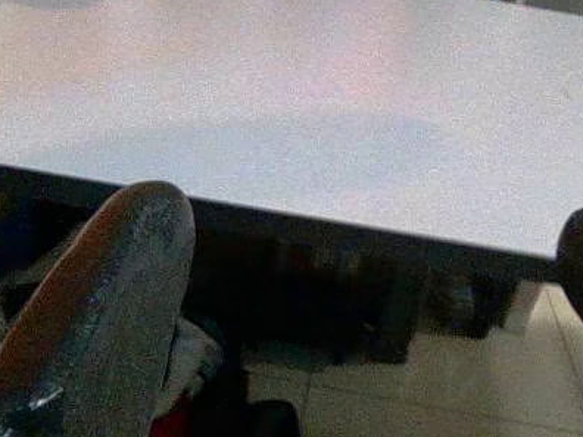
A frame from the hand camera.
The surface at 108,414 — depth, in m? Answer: about 0.070 m
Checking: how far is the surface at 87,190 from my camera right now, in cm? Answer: about 27.0 cm
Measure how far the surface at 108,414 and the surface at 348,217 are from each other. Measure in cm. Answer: about 19.6 cm
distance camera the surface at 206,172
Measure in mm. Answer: about 276 mm
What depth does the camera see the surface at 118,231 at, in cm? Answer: about 8.1 cm
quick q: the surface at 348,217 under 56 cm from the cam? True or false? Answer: true
